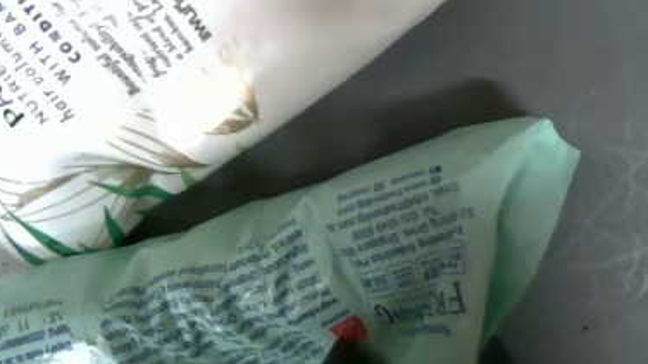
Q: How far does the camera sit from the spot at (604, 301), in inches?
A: About 4.0 inches
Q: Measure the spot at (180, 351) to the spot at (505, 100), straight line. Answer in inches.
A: About 2.9 inches
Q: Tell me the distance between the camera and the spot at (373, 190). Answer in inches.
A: About 3.5 inches
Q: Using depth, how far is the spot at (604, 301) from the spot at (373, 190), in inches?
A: About 2.0 inches
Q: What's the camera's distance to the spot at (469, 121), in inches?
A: About 3.9 inches
